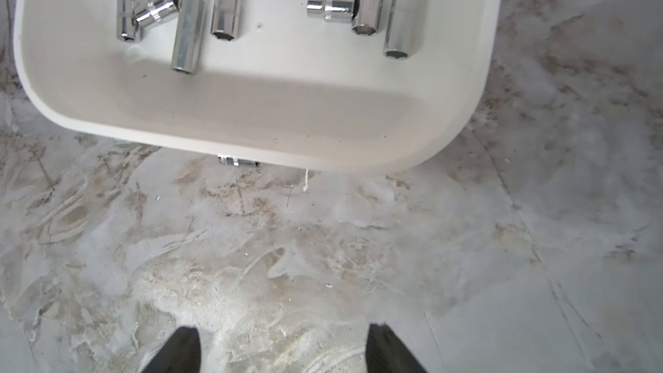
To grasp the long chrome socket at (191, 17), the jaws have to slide left.
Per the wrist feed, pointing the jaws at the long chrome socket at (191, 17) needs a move up.
